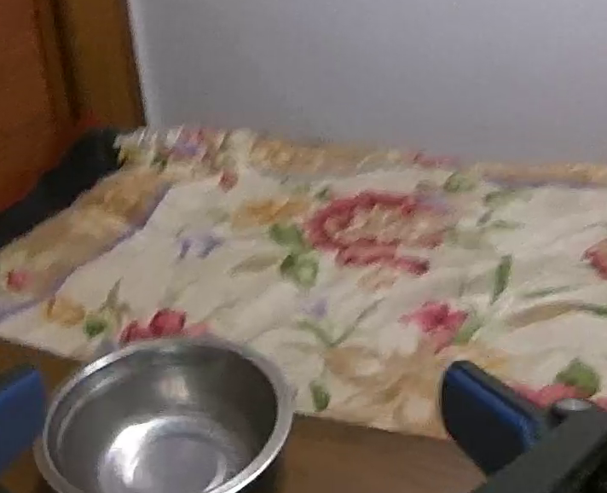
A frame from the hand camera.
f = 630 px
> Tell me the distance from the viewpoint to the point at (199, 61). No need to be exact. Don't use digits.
Two hundred twenty-one centimetres
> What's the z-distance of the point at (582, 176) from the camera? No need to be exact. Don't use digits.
One hundred eighteen centimetres
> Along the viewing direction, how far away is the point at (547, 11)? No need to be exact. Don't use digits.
One hundred seventy centimetres
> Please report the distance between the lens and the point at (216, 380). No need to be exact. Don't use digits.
Thirty-three centimetres
